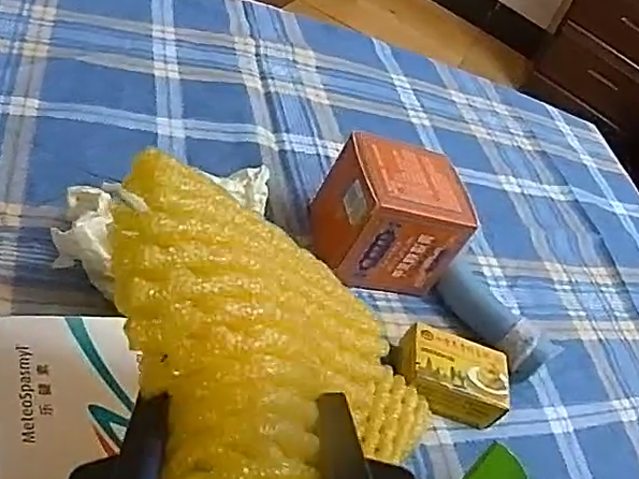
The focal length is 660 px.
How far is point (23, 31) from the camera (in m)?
0.31
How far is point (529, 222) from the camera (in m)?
0.34
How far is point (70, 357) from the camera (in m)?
0.18
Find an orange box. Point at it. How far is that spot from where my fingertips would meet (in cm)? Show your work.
Where the fingertips would meet: pixel (249, 412), depth ≈ 13.1 cm
Orange box: pixel (393, 211), depth ≈ 23.3 cm
Ahead = object depth − fingertip depth = 23.3 − 13.1 = 10.2 cm
Right of the fingertips ≈ 5.1 cm
Down from the fingertips ≈ -4.5 cm
Straight-line distance = √(ahead² + right² + down²) = √(10.2² + 5.1² + (-4.5)²) = 12.3 cm
